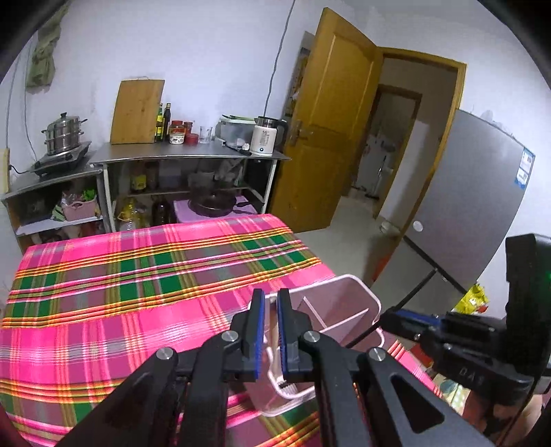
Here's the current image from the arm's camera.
Looking at this photo, what's the depth of the spot at pixel 297,271? Give it in mm. No need to be exact. Format: JSON

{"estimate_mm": 452}

Looking at this photo, what's the depth of the spot at pixel 385,336? Give it in mm. No need to be exact. Format: JSON

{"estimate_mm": 340}

Looking at this photo, what's the depth of the spot at pixel 292,345? Give it in mm. No need to be exact. Format: JSON

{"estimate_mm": 74}

Looking at this photo, what's the depth of the spot at pixel 414,98? Give it in mm. No need to be exact. Format: JSON

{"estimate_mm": 1928}

Looking at this photo, what's the depth of the spot at pixel 137,295? Give it in mm. No need to be exact. Format: JSON

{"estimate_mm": 299}

